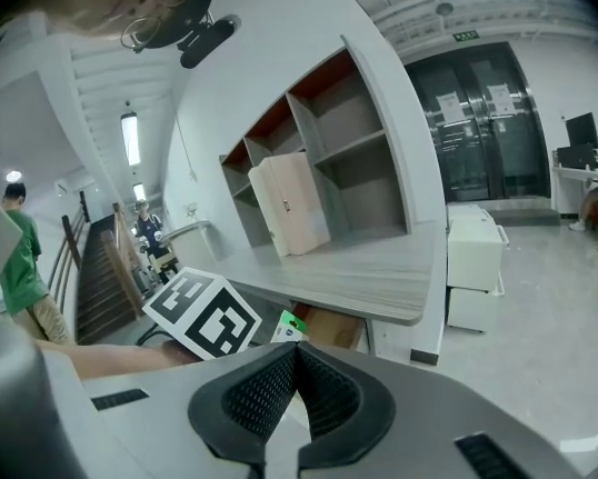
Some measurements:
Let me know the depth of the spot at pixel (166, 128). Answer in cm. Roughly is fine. 178 cm
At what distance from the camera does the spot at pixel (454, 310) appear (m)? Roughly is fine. 0.67 m
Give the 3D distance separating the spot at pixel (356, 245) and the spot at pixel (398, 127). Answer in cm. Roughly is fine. 39 cm
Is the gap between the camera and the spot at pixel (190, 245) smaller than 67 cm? No
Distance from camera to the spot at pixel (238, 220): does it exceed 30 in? Yes
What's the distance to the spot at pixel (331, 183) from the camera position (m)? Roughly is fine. 0.60 m
